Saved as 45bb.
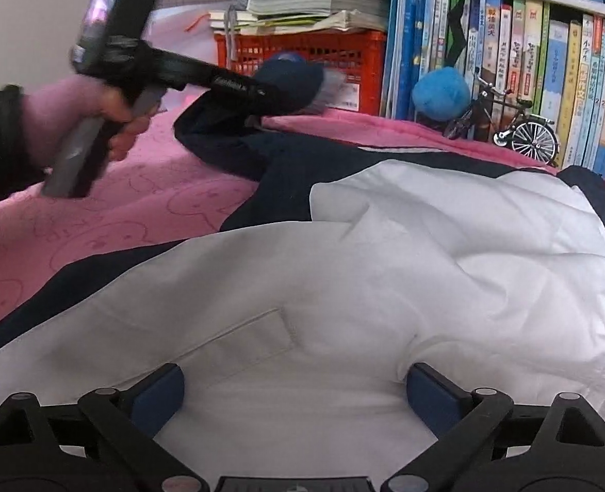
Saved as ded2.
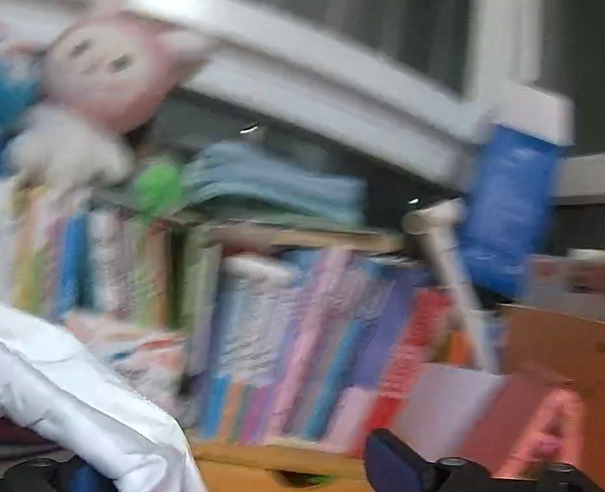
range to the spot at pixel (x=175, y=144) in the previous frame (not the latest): 45 cm
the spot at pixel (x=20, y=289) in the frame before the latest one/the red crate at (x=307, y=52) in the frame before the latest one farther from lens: the red crate at (x=307, y=52) in the frame before the latest one
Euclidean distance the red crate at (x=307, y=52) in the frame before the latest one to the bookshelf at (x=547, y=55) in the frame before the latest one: 37 cm
